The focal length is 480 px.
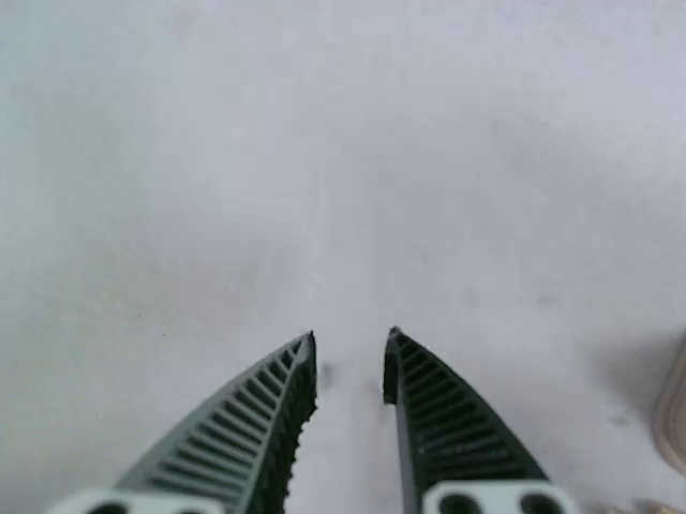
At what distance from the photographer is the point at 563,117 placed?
240mm

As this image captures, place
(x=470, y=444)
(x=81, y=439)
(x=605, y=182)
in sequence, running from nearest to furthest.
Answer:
(x=470, y=444) → (x=81, y=439) → (x=605, y=182)

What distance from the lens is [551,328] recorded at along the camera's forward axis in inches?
8.23

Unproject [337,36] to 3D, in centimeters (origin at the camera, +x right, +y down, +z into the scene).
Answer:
(-0.3, -11.6, 25.6)

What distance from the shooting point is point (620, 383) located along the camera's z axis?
0.202 m

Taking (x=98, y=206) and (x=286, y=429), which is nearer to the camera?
(x=286, y=429)

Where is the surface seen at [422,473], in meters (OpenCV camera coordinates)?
(0.014, 0.037, 0.083)

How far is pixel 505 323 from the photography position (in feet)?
0.687

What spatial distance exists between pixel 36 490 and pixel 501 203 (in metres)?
0.230

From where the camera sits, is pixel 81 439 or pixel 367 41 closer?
pixel 81 439

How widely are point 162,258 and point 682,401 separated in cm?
22.6

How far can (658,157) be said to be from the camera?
23.4cm

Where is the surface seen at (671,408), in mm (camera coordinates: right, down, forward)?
(132, 61, 194)

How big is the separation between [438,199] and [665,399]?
0.124 metres

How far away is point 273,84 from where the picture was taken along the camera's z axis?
247 millimetres

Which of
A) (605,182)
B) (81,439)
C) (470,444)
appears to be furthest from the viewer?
(605,182)

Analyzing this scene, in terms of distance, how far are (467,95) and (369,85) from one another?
50 mm

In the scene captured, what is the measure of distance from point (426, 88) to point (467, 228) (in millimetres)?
77

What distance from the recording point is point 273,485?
0.298 feet

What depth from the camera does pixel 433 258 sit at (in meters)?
0.218

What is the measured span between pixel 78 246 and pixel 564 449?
22.5 cm

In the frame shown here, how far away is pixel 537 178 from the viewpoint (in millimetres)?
230
